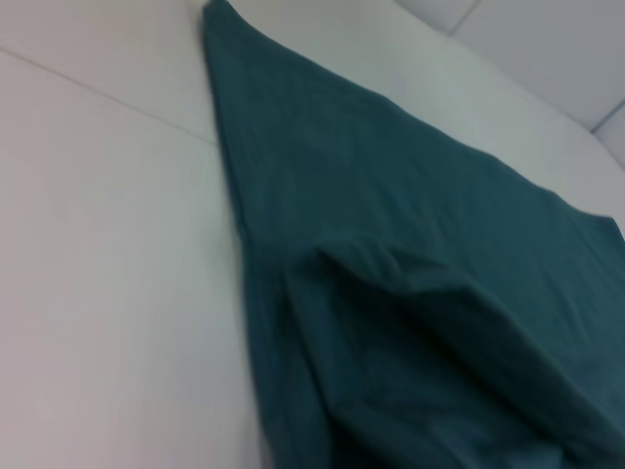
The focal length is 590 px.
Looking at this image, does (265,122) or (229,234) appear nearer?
(229,234)

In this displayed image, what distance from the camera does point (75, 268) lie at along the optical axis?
211 mm

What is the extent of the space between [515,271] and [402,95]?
21.8cm

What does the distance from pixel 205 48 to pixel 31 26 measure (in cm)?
12.1

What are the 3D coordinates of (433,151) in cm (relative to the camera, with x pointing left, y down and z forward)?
(-10.8, -7.3, 50.7)

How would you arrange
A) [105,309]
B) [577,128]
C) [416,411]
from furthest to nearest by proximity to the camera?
[577,128] → [416,411] → [105,309]

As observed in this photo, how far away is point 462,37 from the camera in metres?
0.897

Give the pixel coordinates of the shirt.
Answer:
[410,294]

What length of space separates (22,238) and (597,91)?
40.33 inches

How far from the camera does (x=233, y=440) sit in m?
0.202

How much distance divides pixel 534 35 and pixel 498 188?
0.487 meters

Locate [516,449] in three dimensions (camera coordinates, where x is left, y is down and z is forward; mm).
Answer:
(-100, 101, 286)

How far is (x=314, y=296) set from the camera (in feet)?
0.891

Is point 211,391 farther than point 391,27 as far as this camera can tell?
No

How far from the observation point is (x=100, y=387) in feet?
0.609

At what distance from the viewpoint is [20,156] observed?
0.231 meters

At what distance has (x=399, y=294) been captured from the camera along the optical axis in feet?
0.990

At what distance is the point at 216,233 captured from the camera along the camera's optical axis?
0.884ft
